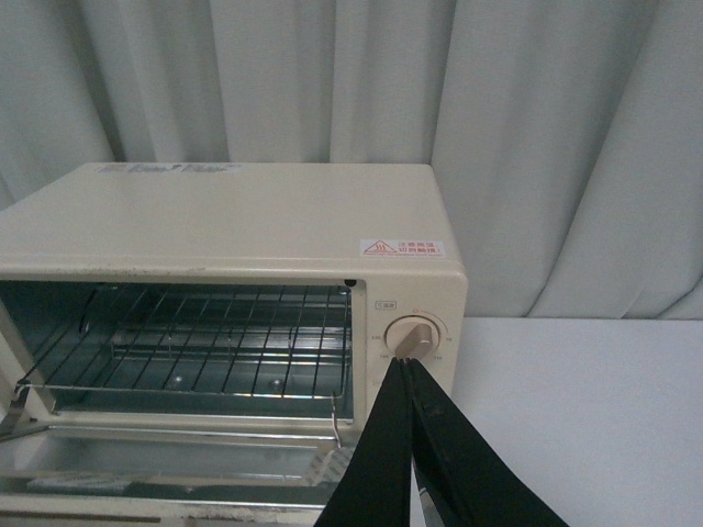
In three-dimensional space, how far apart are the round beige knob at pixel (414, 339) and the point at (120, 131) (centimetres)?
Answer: 38.3
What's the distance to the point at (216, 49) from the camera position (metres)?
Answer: 0.377
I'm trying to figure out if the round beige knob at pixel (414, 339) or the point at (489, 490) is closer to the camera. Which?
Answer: point at (489, 490)
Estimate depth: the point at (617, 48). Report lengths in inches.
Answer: 14.8
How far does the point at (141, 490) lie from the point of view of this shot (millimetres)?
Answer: 216
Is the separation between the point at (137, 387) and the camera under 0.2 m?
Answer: no
